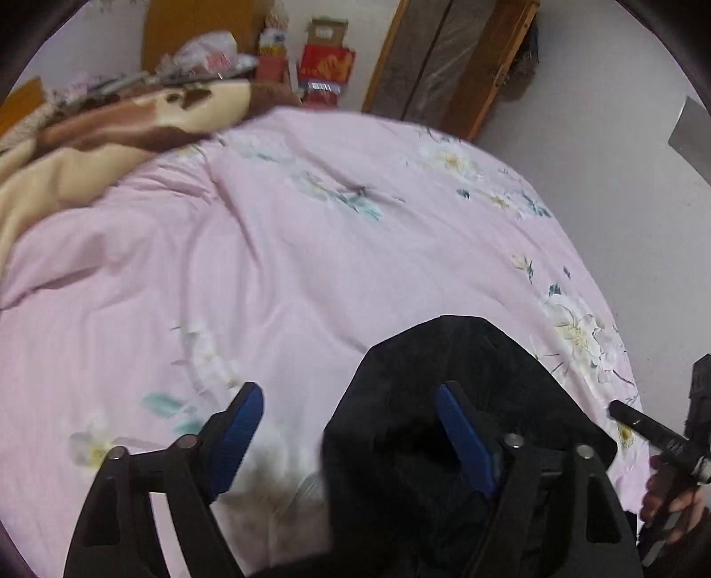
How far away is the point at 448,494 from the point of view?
0.169m

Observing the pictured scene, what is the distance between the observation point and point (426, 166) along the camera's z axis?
1.901 ft

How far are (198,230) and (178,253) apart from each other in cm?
4.6

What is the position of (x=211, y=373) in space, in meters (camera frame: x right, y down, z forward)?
(-0.128, 0.057, 0.219)

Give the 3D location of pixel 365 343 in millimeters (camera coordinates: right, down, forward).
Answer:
(12, 33, 277)

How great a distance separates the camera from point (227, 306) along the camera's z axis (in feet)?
0.854

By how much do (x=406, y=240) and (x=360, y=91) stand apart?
2203mm

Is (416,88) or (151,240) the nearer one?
(151,240)

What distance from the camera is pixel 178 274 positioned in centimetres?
25.7

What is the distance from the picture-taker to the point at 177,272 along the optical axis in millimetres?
257

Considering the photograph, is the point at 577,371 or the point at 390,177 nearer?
the point at 577,371

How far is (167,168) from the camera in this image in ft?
1.124

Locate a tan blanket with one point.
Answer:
(67, 178)

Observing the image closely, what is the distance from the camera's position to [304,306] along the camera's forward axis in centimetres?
28.7

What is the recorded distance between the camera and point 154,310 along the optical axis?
9.20 inches

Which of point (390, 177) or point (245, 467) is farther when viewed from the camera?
point (390, 177)

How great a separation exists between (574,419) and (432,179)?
52.8cm

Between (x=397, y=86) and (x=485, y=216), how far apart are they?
2.342 m

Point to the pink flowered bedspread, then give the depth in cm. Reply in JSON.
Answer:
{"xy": [276, 249], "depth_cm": 30.5}
